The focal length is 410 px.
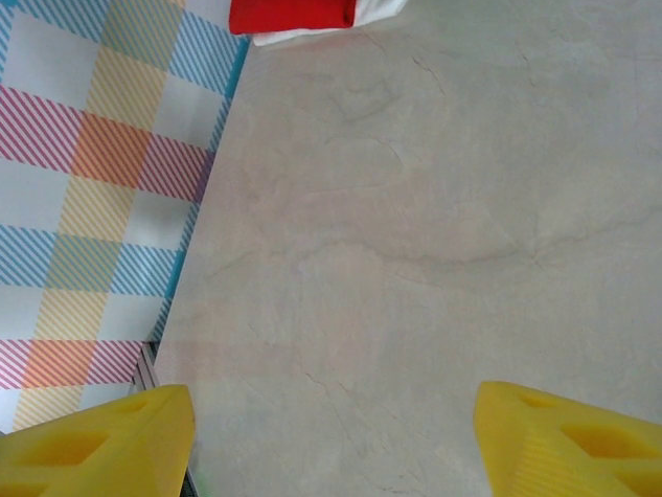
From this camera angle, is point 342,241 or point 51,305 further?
point 51,305

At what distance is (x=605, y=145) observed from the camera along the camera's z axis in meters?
0.199

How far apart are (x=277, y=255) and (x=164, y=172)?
318 millimetres

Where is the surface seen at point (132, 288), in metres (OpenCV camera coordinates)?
(-0.324, 0.065, 0.661)

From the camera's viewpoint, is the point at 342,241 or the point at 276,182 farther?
the point at 276,182

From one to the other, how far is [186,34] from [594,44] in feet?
1.762

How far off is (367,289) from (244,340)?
0.621 feet

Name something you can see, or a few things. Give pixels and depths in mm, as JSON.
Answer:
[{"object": "table", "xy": [413, 206], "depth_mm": 286}]

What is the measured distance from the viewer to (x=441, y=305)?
0.840 ft

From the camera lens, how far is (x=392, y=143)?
311mm

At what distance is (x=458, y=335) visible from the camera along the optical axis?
24.4cm

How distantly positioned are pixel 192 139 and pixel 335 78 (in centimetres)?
33.2

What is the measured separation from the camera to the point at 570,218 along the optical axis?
0.206 metres

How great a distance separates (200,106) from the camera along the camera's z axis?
0.621 m

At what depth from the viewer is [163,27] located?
55.7 centimetres

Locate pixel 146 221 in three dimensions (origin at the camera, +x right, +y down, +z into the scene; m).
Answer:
(-0.288, -0.043, 0.636)

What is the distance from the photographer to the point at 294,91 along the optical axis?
43.5cm

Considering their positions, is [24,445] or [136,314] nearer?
[24,445]
